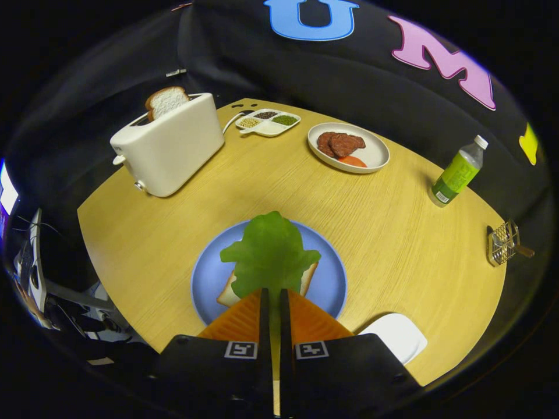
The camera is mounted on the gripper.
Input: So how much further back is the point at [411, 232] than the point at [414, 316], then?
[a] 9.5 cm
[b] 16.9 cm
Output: a
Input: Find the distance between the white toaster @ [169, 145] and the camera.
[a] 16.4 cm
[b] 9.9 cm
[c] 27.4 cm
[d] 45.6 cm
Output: c
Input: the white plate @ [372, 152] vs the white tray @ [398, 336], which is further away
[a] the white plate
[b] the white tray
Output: a
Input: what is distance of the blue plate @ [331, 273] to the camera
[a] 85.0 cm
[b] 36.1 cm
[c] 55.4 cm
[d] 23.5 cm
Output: d
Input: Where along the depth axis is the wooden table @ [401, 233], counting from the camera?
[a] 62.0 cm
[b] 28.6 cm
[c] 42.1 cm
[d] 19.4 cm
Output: b
